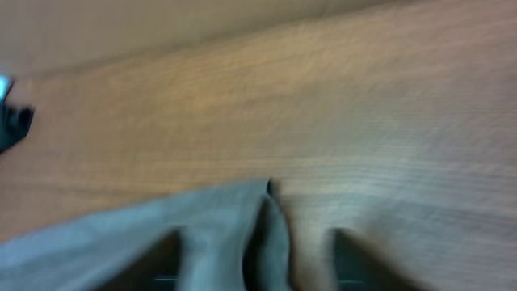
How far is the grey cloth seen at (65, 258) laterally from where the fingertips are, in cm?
left 18.3 cm
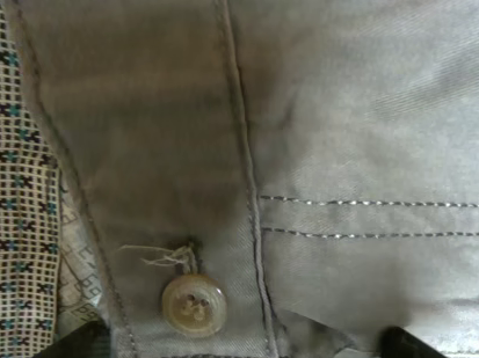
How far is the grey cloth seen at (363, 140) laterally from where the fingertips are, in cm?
right 2.8 cm
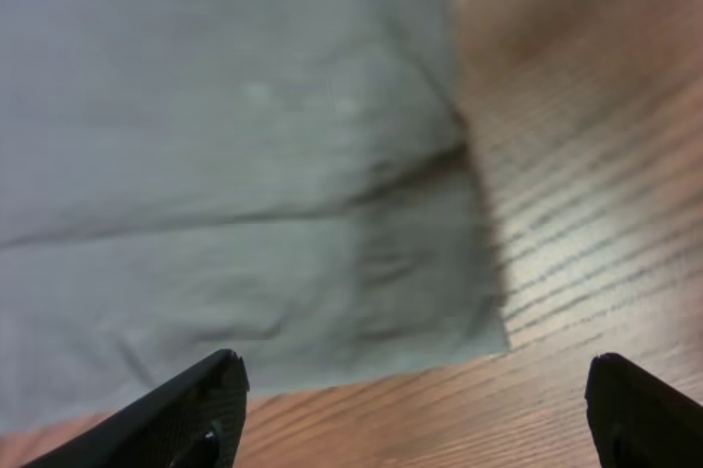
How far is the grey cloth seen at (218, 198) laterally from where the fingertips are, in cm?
left 8.1 cm
